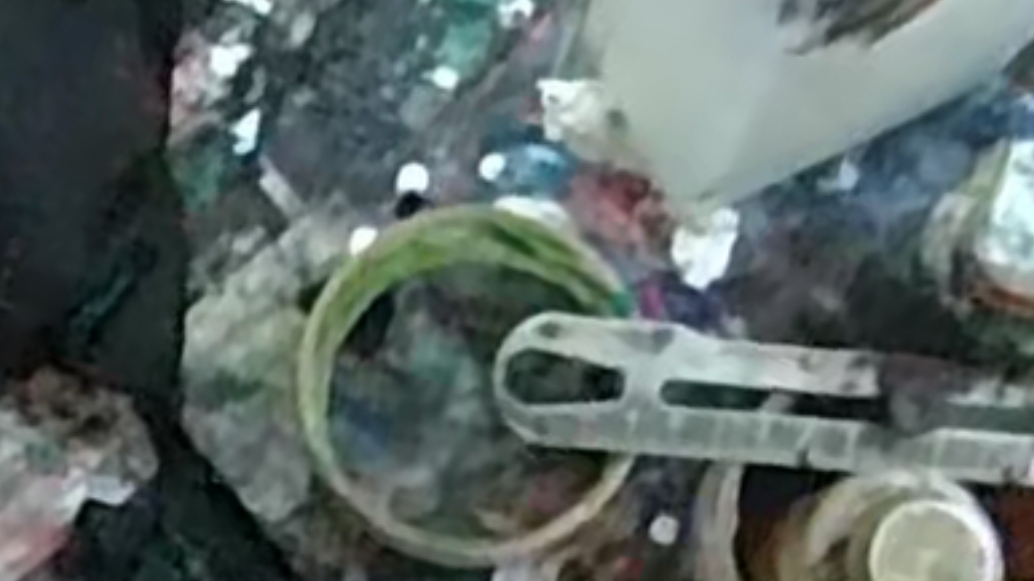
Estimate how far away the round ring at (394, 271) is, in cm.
47.7
